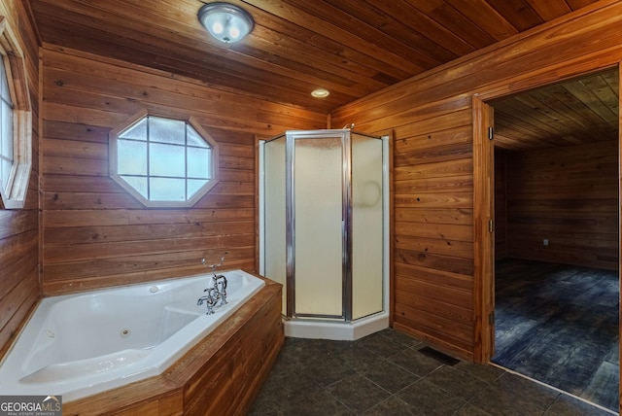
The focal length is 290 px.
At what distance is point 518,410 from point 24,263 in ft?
9.49

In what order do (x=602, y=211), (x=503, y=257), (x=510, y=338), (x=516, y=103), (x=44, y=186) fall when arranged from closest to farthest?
1. (x=44, y=186)
2. (x=510, y=338)
3. (x=516, y=103)
4. (x=602, y=211)
5. (x=503, y=257)

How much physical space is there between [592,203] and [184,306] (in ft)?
22.5

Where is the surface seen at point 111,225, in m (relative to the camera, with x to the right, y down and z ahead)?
(-1.53, 0.14, 2.20)

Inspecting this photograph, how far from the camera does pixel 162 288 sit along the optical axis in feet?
7.40

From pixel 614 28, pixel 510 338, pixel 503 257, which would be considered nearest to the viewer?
pixel 614 28

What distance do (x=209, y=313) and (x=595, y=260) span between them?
670 cm

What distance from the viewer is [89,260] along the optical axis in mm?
2121

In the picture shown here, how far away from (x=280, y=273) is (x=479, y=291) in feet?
5.36

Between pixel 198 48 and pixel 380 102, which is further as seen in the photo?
pixel 380 102

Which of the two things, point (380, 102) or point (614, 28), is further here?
point (380, 102)

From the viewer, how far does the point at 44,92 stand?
196 cm

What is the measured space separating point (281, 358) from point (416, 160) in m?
1.94

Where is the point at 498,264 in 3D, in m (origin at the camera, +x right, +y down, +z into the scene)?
(3.58, 1.09, 5.50)

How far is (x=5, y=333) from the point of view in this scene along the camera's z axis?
4.15 feet

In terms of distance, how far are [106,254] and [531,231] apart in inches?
283

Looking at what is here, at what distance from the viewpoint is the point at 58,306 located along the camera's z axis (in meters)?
1.80

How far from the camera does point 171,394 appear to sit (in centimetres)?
101

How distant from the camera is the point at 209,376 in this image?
1.22m

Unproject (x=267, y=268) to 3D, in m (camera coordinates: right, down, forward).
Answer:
(-0.43, 0.61, 2.88)

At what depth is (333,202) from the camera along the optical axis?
2586 millimetres

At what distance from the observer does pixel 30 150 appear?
1633 millimetres

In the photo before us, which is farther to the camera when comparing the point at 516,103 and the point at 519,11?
the point at 516,103
